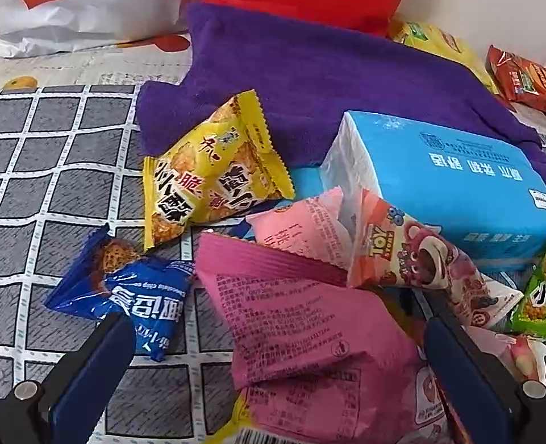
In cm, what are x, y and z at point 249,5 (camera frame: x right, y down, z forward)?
(-2.7, -23.9, 33.3)

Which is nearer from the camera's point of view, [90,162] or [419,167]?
[419,167]

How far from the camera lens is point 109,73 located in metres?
0.275

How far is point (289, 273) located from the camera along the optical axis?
4.89 inches

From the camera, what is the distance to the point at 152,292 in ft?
0.475

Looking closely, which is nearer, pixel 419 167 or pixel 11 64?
pixel 419 167

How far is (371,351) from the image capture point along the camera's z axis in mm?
103

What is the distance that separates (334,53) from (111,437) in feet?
1.276

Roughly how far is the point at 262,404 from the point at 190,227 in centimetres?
11.1

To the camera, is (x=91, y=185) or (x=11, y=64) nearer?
(x=91, y=185)

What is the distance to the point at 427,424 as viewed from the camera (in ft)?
0.327

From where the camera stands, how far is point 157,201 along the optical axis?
0.166 meters

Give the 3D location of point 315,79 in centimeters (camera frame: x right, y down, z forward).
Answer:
(4.0, -13.6, 31.5)

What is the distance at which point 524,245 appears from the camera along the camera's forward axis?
17.5 centimetres

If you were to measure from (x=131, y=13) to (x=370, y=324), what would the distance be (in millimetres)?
358

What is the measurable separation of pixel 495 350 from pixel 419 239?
6.1 centimetres

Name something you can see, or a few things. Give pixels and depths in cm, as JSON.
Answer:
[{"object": "blue cookie packet", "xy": [128, 293], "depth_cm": 14.1}, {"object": "large pink packet", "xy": [315, 349], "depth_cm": 10.4}, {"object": "yellow packet", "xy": [213, 173], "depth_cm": 16.6}, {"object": "blue tissue box", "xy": [445, 173], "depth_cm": 16.8}, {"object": "purple towel", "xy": [333, 82], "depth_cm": 32.0}, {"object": "Toy Story packet", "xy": [424, 258], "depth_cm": 12.8}]

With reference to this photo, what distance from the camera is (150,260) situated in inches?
6.30
